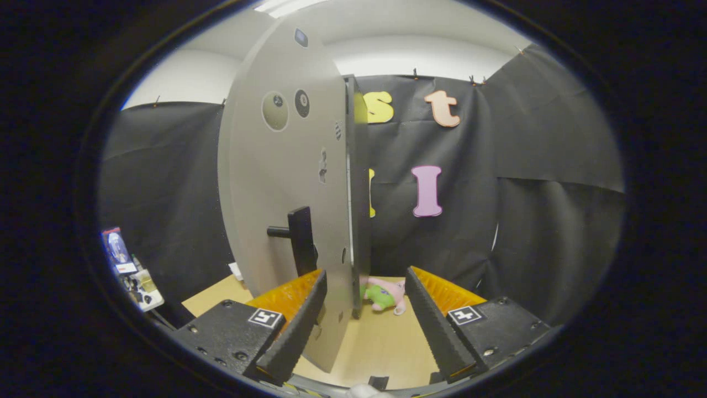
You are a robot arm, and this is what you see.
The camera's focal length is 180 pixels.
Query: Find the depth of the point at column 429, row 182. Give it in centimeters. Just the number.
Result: 93.7
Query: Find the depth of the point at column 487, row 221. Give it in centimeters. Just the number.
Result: 85.6
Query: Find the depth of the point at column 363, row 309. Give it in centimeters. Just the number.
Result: 64.6
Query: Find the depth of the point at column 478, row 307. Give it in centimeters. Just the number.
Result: 6.8
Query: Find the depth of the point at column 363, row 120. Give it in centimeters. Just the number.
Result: 56.4
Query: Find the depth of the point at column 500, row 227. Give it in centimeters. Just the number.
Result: 78.5
